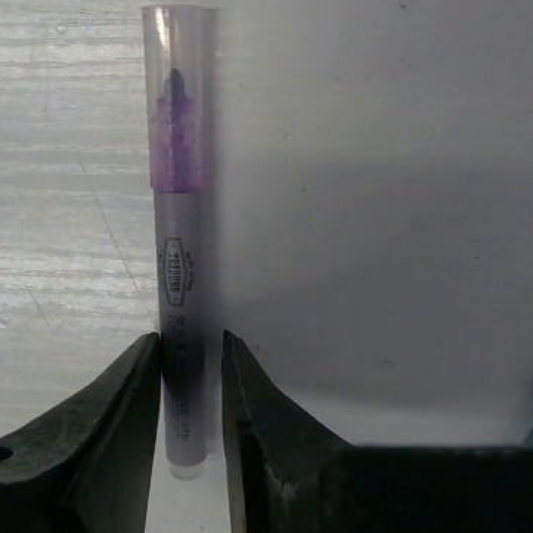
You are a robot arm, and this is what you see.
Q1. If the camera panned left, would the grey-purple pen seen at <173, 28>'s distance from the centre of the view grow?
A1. no

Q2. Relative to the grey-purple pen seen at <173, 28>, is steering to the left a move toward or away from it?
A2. toward

